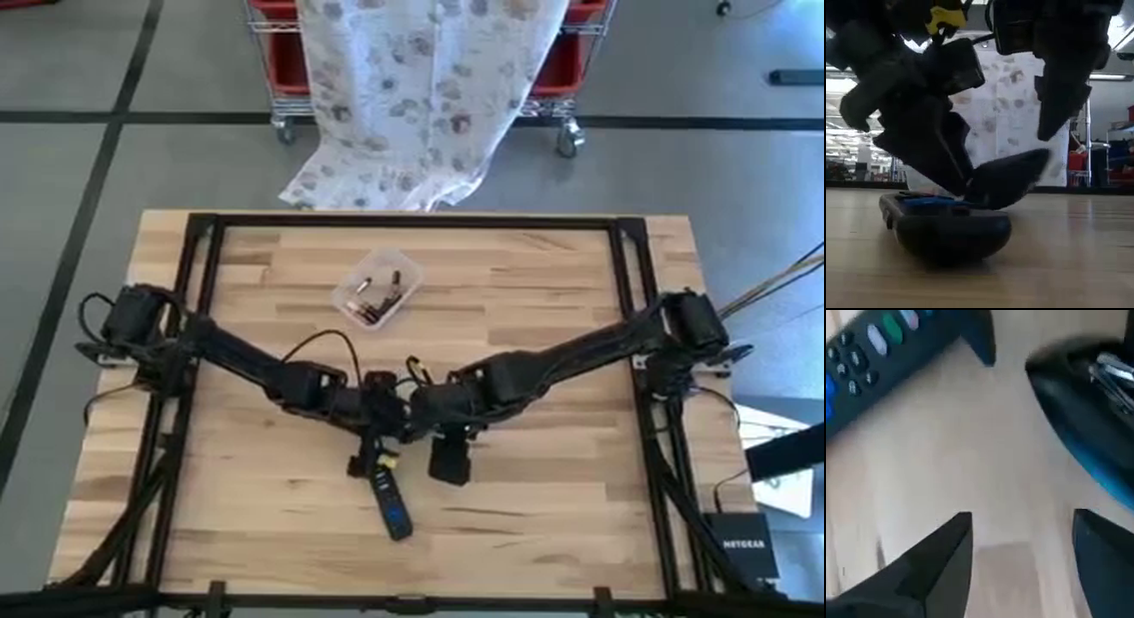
Along the camera's viewing axis, the remote at (850, 373) is 18.4 cm out.
Relative to the camera, point (848, 513) sits at a depth of 20.8 cm.
The distance from the camera to point (1003, 562) comes out to 18.6 cm.
Weighing point (1100, 315) against point (881, 421) for camera distance, the nearer is point (1100, 315).
Measured from the camera, point (1020, 446) is 18.1 cm away.
